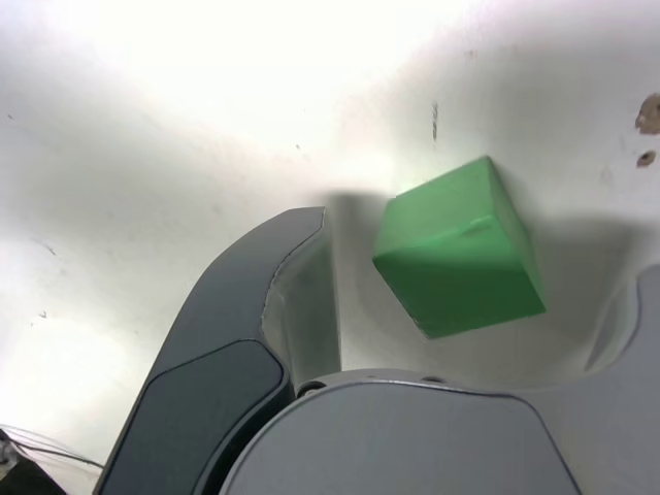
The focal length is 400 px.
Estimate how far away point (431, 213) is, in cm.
12.8
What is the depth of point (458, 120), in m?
0.13
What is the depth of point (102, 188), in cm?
19.6
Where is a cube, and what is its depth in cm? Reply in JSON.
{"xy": [459, 248], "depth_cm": 11.6}
